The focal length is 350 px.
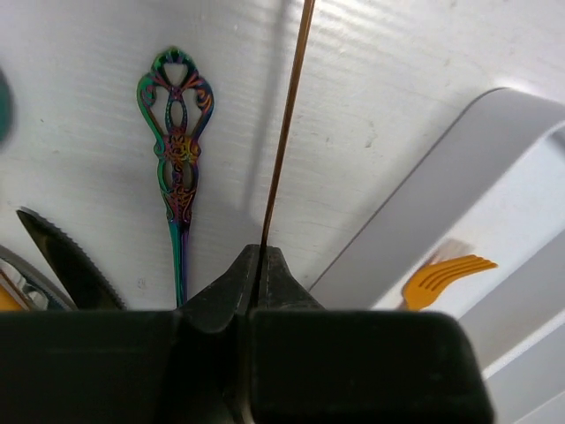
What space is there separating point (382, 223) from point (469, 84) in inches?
2.56

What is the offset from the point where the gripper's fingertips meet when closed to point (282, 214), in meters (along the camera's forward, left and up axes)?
(0.004, -0.008, 0.017)

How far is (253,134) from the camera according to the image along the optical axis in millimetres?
132

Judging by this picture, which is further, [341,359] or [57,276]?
[57,276]

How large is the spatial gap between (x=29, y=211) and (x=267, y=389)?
0.14 meters

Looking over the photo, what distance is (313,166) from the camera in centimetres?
14.3

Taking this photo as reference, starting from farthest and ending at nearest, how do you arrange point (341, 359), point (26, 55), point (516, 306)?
point (516, 306) > point (26, 55) > point (341, 359)

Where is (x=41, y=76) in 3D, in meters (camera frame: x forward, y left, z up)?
(0.110, 0.075, 0.045)

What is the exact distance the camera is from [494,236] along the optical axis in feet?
0.58

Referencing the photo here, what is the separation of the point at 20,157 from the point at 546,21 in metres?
0.20

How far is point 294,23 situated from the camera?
0.11 meters

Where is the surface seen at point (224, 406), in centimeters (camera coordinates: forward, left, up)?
(6.7, 1.0, -3.7)

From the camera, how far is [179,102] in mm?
121

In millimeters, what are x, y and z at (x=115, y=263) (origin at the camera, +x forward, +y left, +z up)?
(154, 72, -22)

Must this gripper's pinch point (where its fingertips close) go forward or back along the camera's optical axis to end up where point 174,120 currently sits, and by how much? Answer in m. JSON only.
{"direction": "back", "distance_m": 0.025}

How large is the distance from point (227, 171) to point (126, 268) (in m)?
0.07

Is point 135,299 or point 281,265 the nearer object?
point 281,265

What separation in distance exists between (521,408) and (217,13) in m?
0.30

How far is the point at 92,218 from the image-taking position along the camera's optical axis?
14.1cm

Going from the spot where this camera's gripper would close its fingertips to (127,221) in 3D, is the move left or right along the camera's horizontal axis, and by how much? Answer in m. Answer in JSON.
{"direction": "left", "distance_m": 0.056}

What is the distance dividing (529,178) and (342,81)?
0.10m

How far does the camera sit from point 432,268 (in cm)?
17.9

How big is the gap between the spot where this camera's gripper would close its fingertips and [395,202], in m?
0.06

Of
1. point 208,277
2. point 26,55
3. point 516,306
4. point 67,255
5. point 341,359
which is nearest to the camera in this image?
point 341,359

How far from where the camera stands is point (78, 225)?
0.14 metres

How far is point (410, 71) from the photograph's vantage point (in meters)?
0.13
